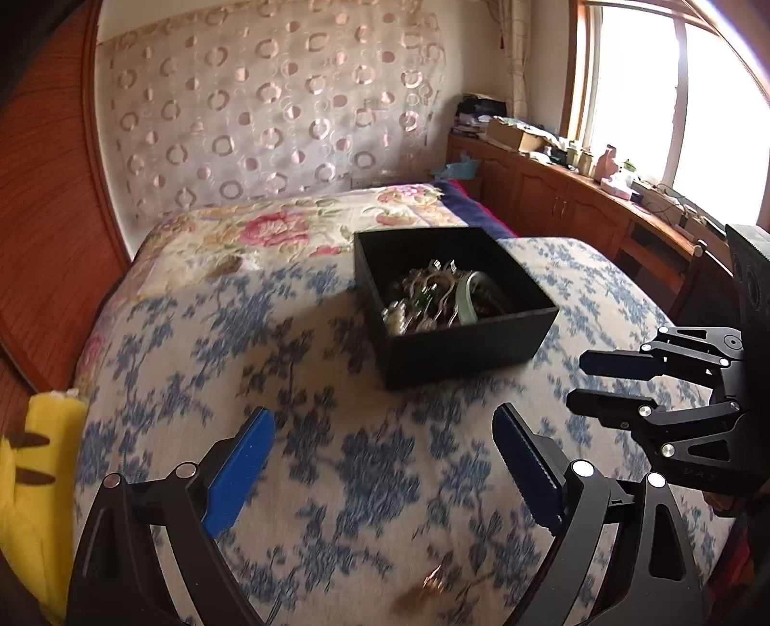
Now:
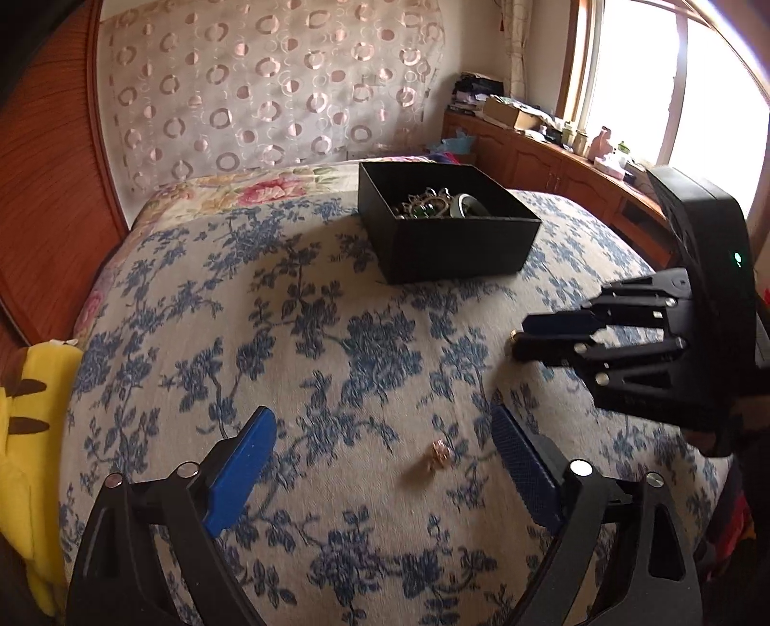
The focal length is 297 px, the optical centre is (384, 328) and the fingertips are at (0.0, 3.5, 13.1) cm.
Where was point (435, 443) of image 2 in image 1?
[427, 579]
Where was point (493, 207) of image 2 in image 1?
[504, 281]
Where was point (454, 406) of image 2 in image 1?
[450, 534]
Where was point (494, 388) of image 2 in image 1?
[494, 511]
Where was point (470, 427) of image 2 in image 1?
[465, 554]
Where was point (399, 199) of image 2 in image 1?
[399, 273]
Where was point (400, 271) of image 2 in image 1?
[397, 381]
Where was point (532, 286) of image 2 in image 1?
[544, 375]
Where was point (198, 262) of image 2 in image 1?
[185, 347]
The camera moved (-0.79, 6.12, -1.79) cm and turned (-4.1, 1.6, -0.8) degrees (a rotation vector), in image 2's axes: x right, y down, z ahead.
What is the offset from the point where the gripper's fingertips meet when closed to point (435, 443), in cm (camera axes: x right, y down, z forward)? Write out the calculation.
Same point in image 1: (427, 579)
Lens distortion: too large to triangulate
Estimated depth ≈ 13.5 cm
Right of the camera ≈ 2.5 cm
Down from the camera ≈ 5.6 cm
Offset = (right, down, depth) − fingertips = (2.5, 5.6, 13.5) − (0.0, 3.5, 13.1) = (2.5, 2.1, 0.4) cm
Between the fingers? no
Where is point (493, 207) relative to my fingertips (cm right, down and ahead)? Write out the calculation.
Same point in image 1: (504, 281)
Lens distortion: too large to triangulate
Estimated depth ≈ 26.2 cm
Right of the camera ≈ 10.7 cm
Down from the camera ≈ -11.9 cm
Offset = (right, down, depth) − fingertips = (10.7, -11.9, 26.2) − (0.0, 3.5, 13.1) = (10.7, -15.4, 13.1) cm
Between the fingers? no
